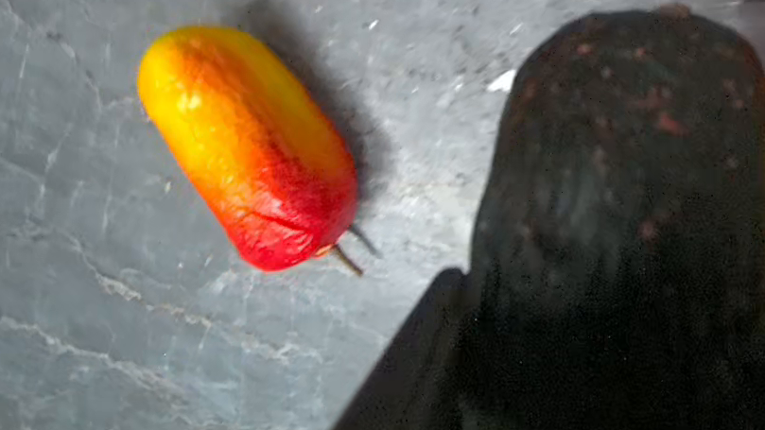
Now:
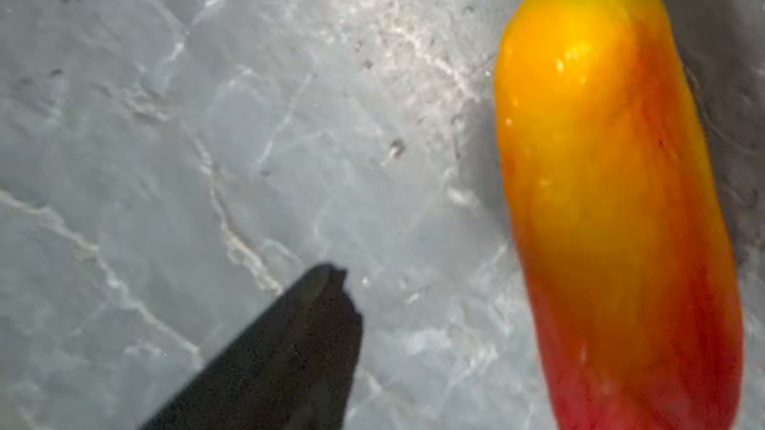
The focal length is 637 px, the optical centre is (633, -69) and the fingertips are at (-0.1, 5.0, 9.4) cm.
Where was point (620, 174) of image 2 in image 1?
[206, 114]
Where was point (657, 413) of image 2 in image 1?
[266, 215]
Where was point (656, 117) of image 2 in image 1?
[218, 81]
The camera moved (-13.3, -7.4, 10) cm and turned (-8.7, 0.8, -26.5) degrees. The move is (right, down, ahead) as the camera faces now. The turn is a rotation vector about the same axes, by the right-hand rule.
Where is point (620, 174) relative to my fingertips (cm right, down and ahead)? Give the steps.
In image 1: (206, 114)
Lens distortion: small
With the camera's turn undone = (206, 114) rotated by (8.7, -0.8, 26.5) degrees = (182, -192)
Shift in x = 182 − 620 = -438 px
Pixels from centre = 182 − 633 = -451 px
Depth = (focal length × move right − pixels from centre × move ahead) / shift = (637 × (-13.3) − (-451) × 10) / (-438) = (-8472.1 − (-4510)) / (-438) = -3962.1 / (-438) = 9.0 cm
Right of the camera ≈ -0.2 cm
Down from the camera ≈ 3.2 cm
Offset = (right, down, depth) − fingertips = (-0.2, 3.2, 9.0) − (-0.1, 5.0, 9.4) = (-0.1, -1.8, -0.4) cm
Would the fingertips close on that exact spot? maybe
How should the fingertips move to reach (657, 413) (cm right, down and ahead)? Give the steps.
In image 1: (266, 215)
Lens distortion: small
With the camera's turn undone = (266, 215) rotated by (8.7, -0.8, 26.5) degrees = (202, -76)
Shift in y = -76 − 413 = -489 px
Pixels from centre = -76 − (-69) = -7 px
Depth = (focal length × move down − pixels from centre × move ahead) / shift = (637 × (-7.4) − (-7) × 10) / (-489) = (-4713.8 − (-70)) / (-489) = -4643.8 / (-489) = 9.5 cm
Right of the camera ≈ 0.4 cm
Down from the camera ≈ 6.8 cm
Offset = (right, down, depth) − fingertips = (0.4, 6.8, 9.5) − (-0.1, 5.0, 9.4) = (0.5, 1.8, 0.1) cm
Would the fingertips close on that exact spot? maybe
